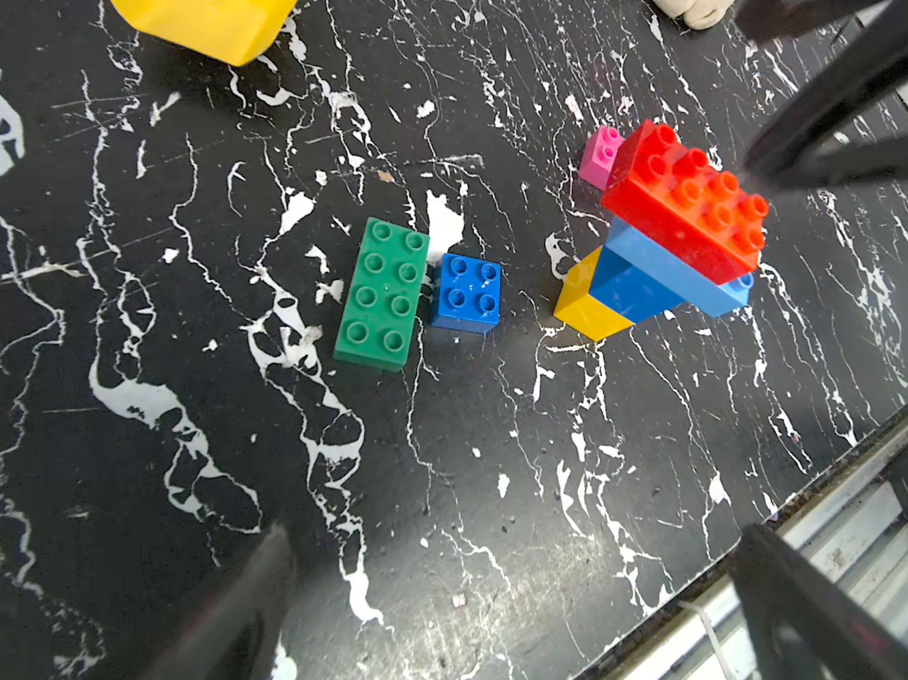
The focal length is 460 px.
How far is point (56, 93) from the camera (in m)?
0.201
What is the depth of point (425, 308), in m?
0.239
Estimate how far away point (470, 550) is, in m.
0.212
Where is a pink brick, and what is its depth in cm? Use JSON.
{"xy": [602, 149], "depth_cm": 29.6}
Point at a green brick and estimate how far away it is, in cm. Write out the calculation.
Pixel: (374, 339)
Edges: (368, 365), (397, 226)
Apparent size = √((397 − 368)² + (365 − 226)²) = 142 px
Actual size ≈ 6.4 cm
Depth = focal length × actual size ÷ apparent size = 460 × 6.4 ÷ 142 = 20.7 cm
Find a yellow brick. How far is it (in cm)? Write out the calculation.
Pixel: (579, 310)
Edges: (571, 268), (602, 339)
Apparent size = √((602 − 571)² + (339 − 268)²) = 77 px
Actual size ≈ 4.2 cm
Depth = focal length × actual size ÷ apparent size = 460 × 4.2 ÷ 77 = 25.1 cm
